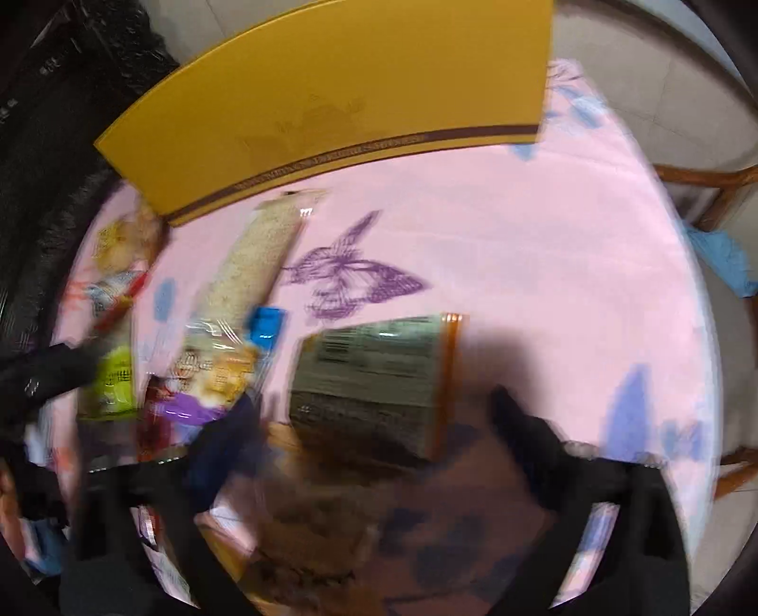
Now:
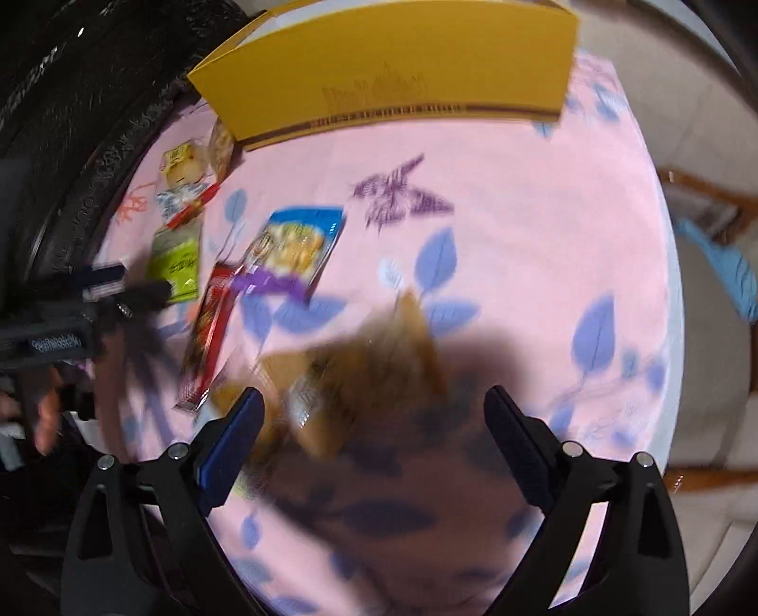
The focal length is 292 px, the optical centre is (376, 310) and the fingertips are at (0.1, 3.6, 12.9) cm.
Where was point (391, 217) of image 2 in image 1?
[342, 307]
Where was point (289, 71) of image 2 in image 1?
[200, 123]
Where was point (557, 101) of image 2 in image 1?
[536, 111]
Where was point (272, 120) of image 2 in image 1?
[194, 188]
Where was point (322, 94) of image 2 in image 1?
[243, 147]
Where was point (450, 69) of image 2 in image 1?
[398, 89]
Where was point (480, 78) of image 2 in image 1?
[438, 96]
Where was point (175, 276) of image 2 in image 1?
[113, 390]
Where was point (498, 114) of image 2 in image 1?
[465, 140]
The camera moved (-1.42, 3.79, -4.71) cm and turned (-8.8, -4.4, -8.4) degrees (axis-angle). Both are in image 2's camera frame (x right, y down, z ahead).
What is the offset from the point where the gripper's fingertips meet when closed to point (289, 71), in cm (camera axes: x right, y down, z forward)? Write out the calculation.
Match in image 1: (200, 123)
Lens distortion: too large to triangulate
Depth by eye ≈ 16.3 cm
Right of the camera ≈ -6.8 cm
Down from the camera ≈ -18.6 cm
From the fingertips = (right, down, depth) - fingertips = (-6.8, -18.6, 16.3) - (0.1, 3.6, 12.9) = (-6.9, -22.2, 3.4) cm
Would the fingertips close on that exact spot? no
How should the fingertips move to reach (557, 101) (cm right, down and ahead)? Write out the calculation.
Match in image 1: (536, 111)
Lens distortion: too large to triangulate
Depth by eye ≈ 15.8 cm
Right of the camera ≈ 15.0 cm
Down from the camera ≈ -17.3 cm
From the fingertips = (right, down, depth) - fingertips = (15.0, -17.3, 15.8) - (0.1, 3.6, 12.9) = (14.9, -20.9, 2.9) cm
Would the fingertips close on that exact spot? no
